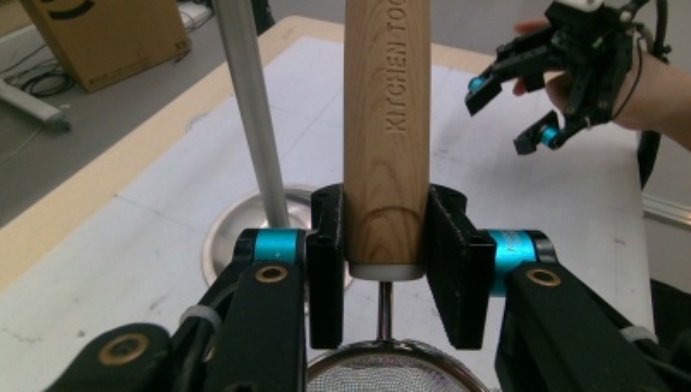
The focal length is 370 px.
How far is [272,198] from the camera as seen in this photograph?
29.5 centimetres

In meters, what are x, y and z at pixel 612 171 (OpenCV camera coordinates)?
(0.305, -0.028, 0.420)

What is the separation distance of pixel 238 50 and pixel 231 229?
0.195 m

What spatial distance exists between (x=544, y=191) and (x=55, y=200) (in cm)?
53.4

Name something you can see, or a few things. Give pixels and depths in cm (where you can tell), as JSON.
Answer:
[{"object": "handle", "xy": [384, 121], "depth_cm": 8.5}, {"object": "mesh bowl", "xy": [389, 380]}]

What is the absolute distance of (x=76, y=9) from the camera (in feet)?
4.788

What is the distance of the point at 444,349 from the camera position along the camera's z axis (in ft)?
0.932

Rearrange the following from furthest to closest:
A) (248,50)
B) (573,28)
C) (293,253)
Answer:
(573,28), (248,50), (293,253)

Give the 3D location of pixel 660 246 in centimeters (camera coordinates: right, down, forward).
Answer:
(95.9, 15.4, 111.5)

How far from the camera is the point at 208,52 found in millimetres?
1910

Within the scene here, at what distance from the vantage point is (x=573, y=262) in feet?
1.111

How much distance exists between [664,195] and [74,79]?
240.8cm

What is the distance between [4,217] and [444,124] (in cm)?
138.6

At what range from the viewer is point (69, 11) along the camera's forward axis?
144.5 cm

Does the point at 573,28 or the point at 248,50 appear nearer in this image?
the point at 248,50

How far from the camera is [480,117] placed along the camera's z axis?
19.18 inches

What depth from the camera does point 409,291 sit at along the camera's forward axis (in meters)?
0.318

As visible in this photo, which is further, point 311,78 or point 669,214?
point 669,214
